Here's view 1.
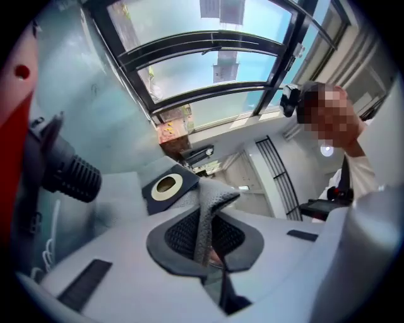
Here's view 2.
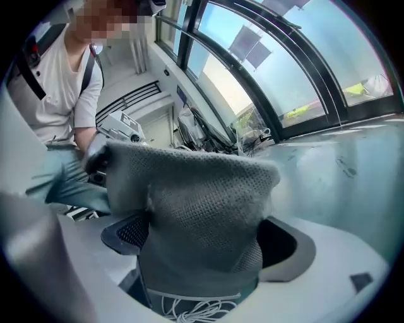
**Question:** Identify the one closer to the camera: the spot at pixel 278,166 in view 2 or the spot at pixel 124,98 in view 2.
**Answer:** the spot at pixel 278,166 in view 2

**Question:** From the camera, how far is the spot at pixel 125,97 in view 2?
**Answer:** 2.25 metres

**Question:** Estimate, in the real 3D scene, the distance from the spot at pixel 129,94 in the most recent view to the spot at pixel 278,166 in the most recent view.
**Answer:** 4.16 metres

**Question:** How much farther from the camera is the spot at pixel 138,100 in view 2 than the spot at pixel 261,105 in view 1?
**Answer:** 0.47 metres

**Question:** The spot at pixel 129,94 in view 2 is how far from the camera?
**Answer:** 2.28 metres

